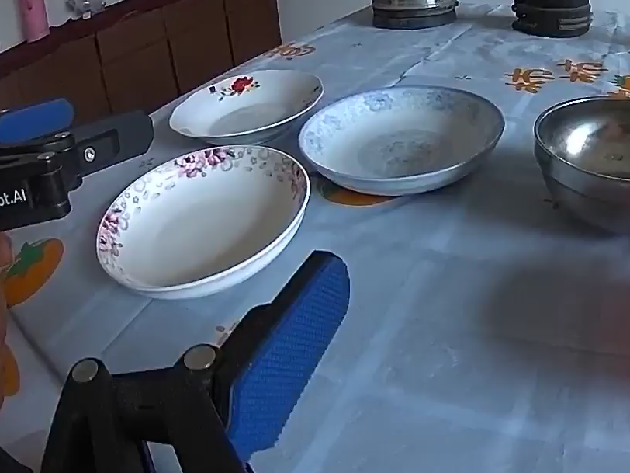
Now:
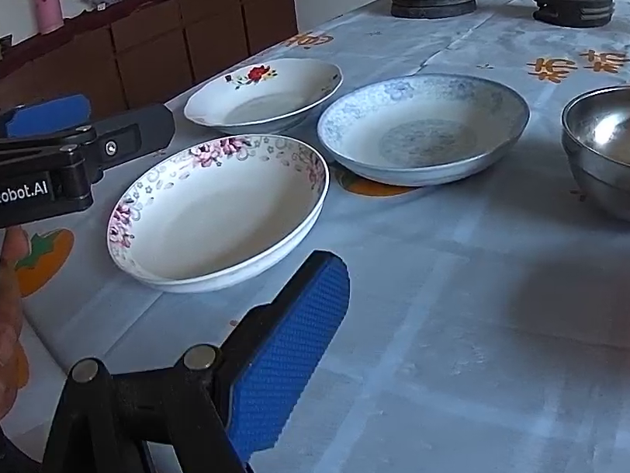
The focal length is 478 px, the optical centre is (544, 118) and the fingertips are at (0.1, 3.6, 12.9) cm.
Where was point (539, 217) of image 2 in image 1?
[514, 224]
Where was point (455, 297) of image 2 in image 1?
[432, 303]
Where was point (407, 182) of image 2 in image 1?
[386, 192]
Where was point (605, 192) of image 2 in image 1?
[576, 200]
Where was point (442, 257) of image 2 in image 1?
[419, 265]
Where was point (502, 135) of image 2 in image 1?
[477, 145]
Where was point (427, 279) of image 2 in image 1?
[403, 286]
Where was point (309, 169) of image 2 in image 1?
[290, 179]
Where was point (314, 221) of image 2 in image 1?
[295, 230]
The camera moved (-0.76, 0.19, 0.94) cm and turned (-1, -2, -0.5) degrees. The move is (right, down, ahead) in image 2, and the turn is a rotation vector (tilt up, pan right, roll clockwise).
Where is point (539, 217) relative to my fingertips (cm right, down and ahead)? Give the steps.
Match in image 1: (514, 224)
Lens distortion: too large to triangulate
Depth by eye ≈ 31.5 cm
Right of the camera = (x - centre x) * depth / focal length = (539 - 544) * 31.5 / 478 = -0.3 cm
Down from the camera = (y - centre y) * depth / focal length = (217 - 118) * 31.5 / 478 = 6.5 cm
From the fingertips = (right, down, depth) - fingertips = (-0.3, 6.5, 31.5) - (0.1, 3.6, 12.9) = (-0.4, 2.9, 18.6) cm
Between the fingers? no
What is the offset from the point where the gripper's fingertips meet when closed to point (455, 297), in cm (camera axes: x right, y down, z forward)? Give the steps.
Match in image 1: (432, 303)
Lens distortion: too large to triangulate
Depth by eye ≈ 24.6 cm
Right of the camera ≈ -4.8 cm
Down from the camera ≈ 9.8 cm
From the fingertips = (right, down, depth) - fingertips = (-4.8, 9.8, 24.6) - (0.1, 3.6, 12.9) = (-4.9, 6.2, 11.7) cm
Between the fingers? no
